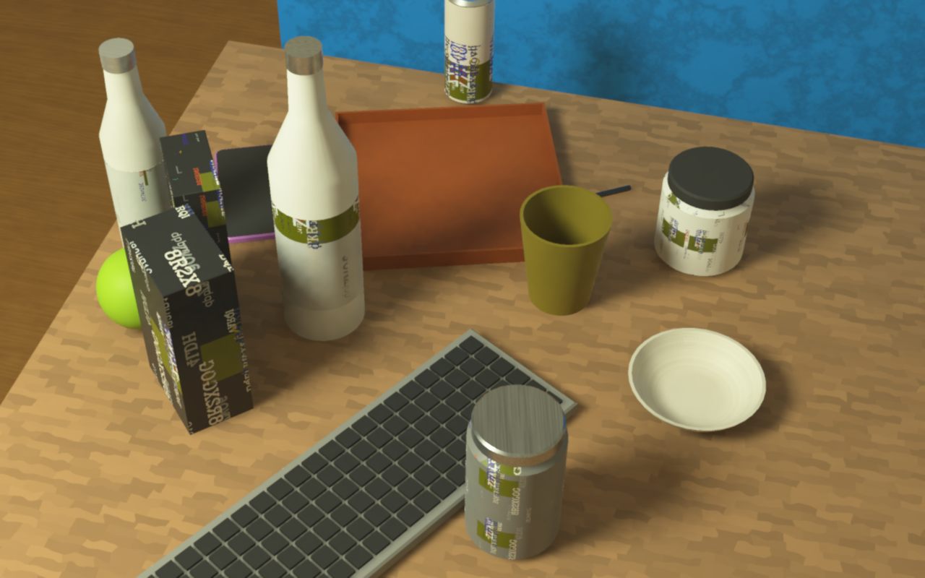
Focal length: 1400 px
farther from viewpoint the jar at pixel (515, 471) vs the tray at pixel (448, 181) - The tray
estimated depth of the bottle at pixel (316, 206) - 118.3 centimeters
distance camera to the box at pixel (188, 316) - 112.6 centimeters
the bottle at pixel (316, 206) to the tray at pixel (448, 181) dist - 29.8 centimeters
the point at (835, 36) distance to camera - 165.9 centimeters
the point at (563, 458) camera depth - 106.6 centimeters
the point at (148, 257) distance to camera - 112.7 centimeters
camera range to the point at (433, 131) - 151.6 centimeters
